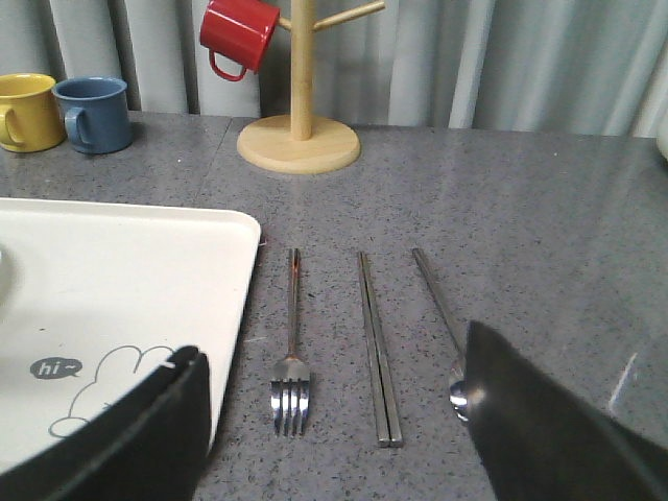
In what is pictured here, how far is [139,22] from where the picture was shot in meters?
0.637

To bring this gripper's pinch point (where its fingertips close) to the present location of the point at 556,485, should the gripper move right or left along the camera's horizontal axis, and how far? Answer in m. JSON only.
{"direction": "right", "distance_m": 0.030}

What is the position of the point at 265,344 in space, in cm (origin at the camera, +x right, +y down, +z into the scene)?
(-4.6, 7.5, 36.1)

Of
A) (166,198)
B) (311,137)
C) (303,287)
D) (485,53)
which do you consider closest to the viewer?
(303,287)

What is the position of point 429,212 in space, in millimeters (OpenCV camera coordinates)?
(99, -26, 517)

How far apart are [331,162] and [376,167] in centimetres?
5.4

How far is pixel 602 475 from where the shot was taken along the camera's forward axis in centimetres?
6.5

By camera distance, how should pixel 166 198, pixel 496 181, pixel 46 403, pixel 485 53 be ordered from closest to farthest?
1. pixel 46 403
2. pixel 166 198
3. pixel 496 181
4. pixel 485 53

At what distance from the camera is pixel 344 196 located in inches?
21.11

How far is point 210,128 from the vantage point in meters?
0.654

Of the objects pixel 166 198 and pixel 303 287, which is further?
pixel 166 198

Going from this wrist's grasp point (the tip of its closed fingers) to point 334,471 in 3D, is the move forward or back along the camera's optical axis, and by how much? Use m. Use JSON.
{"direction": "forward", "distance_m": 0.172}

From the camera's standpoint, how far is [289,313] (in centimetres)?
38.6

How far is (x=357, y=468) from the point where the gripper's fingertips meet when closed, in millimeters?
199

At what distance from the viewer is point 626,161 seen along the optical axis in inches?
25.22

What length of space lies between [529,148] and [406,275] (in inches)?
12.79

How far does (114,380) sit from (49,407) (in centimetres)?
3.8

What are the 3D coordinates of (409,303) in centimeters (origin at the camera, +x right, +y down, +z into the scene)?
(6.2, 5.1, 40.4)

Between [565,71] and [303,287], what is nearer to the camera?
[303,287]

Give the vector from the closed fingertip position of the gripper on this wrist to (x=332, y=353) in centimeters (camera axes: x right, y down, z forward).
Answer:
(-0.2, 4.8, 24.1)

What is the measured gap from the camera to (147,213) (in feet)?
1.560

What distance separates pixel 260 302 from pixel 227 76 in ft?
1.012

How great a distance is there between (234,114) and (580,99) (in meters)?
0.468

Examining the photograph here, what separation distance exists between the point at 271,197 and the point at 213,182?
0.227 ft

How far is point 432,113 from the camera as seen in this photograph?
2.312ft

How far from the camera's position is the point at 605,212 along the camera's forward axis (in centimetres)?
53.5

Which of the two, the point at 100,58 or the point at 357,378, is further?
the point at 100,58
